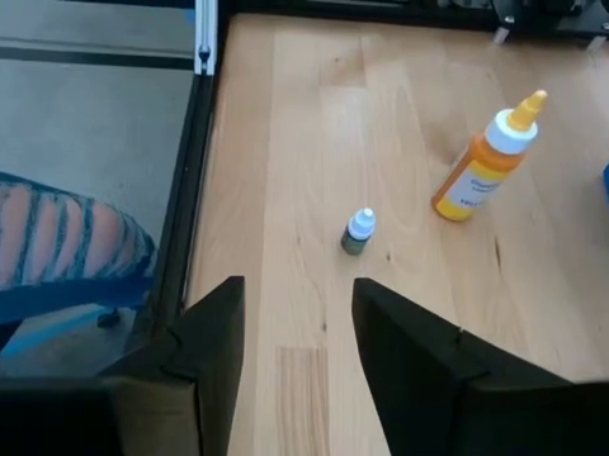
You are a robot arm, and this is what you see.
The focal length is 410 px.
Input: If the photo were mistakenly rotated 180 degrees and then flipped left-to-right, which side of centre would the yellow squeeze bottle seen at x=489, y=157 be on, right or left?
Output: Right
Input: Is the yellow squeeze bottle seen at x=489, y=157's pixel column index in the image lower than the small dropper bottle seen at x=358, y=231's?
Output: No
